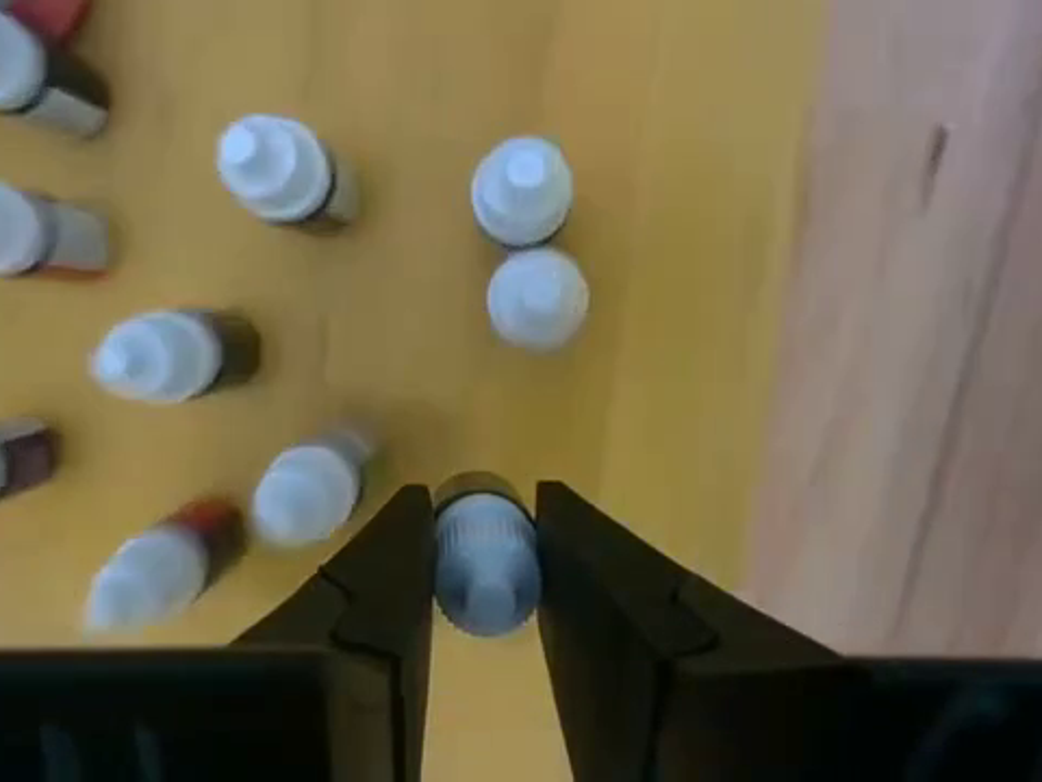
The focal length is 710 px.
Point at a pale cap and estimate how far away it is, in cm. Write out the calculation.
Position in the image: (485, 550)
Edge pixels: (488, 494), (488, 637)
Size in pixels = 637 - 494 = 143 px
Physical size ≈ 1.9 cm
Depth = focal length × physical size / size in pixels = 710 × 1.9 / 143 = 9.4 cm
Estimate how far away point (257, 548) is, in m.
0.171
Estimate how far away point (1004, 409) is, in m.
0.144
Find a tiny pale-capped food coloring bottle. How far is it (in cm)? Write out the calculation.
Position in the image: (281, 174)
Edge pixels: (252, 212), (322, 141)
Size in pixels = √((322 - 252)² + (212 - 141)²) = 100 px
Physical size ≈ 1.8 cm
Depth = focal length × physical size / size in pixels = 710 × 1.8 / 100 = 12.8 cm
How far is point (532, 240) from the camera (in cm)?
12.4
